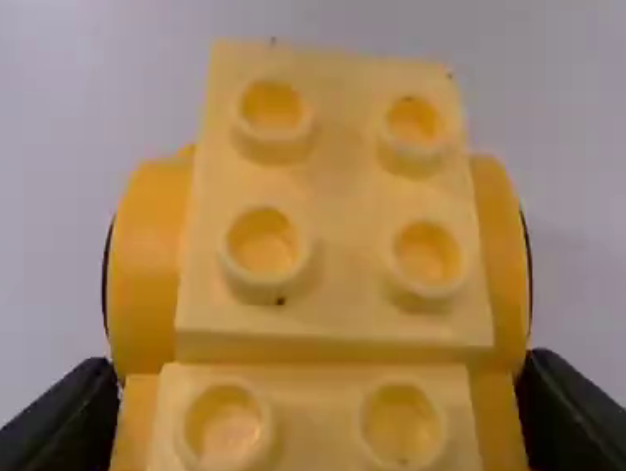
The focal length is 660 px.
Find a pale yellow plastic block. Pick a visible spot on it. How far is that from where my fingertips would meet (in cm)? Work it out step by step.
Where the fingertips would meet: at (324, 392), depth ≈ 9.5 cm
Pale yellow plastic block: at (271, 455), depth ≈ 5.9 cm
Forward = object depth - fingertip depth = 5.9 - 9.5 = -3.6 cm
Right of the fingertips ≈ -0.5 cm
Down from the fingertips ≈ -0.7 cm
Straight-line distance = √(forward² + right² + down²) = √((-3.6)² + (-0.5)² + (-0.7)²) = 3.7 cm
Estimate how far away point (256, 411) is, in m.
0.06
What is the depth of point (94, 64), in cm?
16.1
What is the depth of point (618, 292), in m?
0.12
